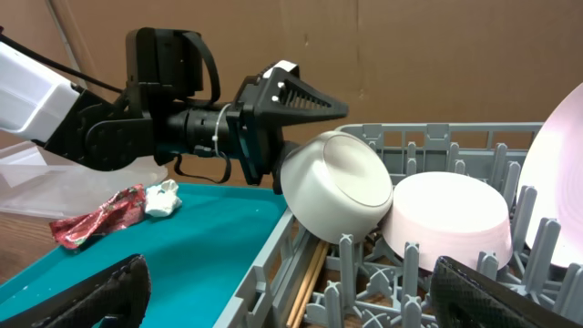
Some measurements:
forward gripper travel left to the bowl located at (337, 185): 16.2 cm
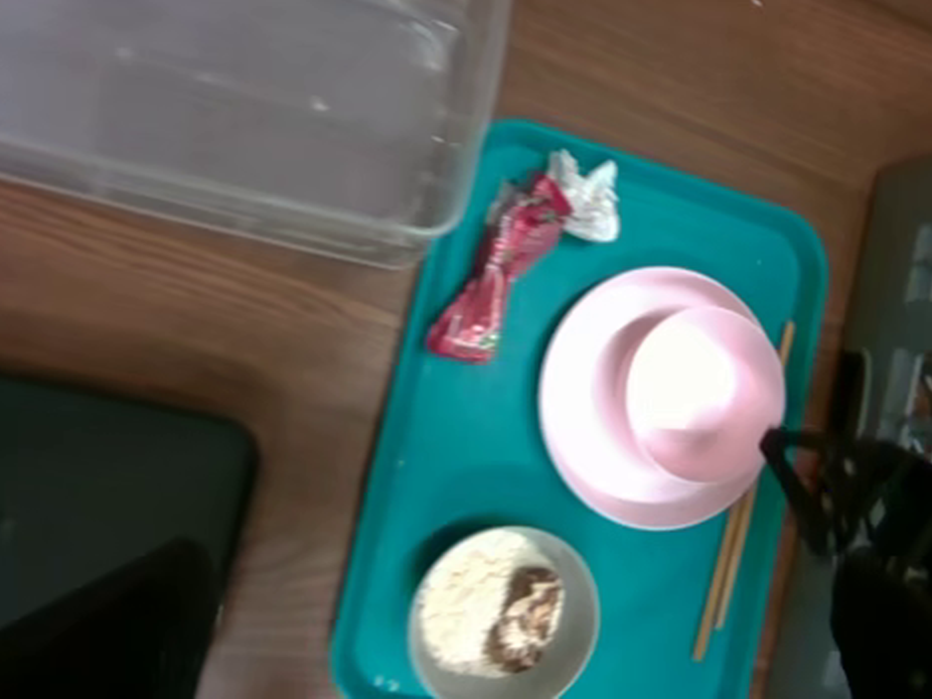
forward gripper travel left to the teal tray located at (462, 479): 28.7 cm
